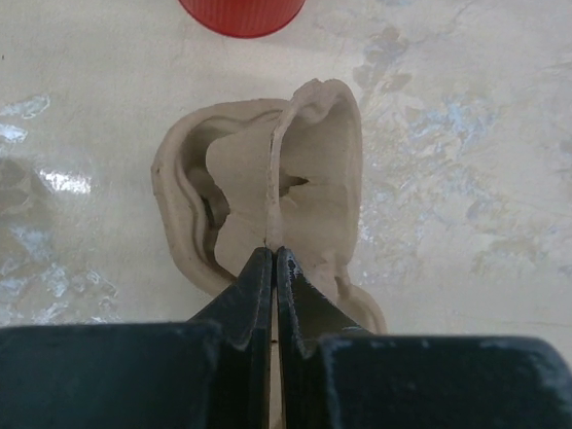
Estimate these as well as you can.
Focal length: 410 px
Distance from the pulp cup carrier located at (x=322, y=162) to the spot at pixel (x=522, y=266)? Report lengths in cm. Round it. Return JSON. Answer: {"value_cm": 24}
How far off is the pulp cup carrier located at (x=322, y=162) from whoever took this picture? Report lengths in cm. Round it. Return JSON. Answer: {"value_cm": 19}
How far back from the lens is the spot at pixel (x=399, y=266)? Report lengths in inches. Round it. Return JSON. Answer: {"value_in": 12}
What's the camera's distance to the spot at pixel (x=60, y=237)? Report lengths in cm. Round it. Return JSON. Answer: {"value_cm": 27}
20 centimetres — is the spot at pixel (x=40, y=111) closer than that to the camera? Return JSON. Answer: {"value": false}
